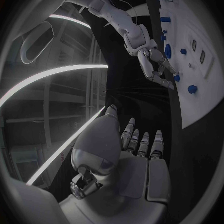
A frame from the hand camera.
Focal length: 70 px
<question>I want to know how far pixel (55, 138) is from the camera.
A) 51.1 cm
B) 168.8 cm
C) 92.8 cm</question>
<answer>B</answer>
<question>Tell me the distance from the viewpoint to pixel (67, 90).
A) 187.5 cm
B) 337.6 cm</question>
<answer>A</answer>
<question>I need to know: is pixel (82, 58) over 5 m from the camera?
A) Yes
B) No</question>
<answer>B</answer>
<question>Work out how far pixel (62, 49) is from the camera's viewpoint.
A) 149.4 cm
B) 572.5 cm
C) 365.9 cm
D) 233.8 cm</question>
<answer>A</answer>
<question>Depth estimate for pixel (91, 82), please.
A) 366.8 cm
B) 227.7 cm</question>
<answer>B</answer>
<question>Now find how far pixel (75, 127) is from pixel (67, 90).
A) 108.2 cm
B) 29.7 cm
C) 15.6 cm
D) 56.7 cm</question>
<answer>A</answer>
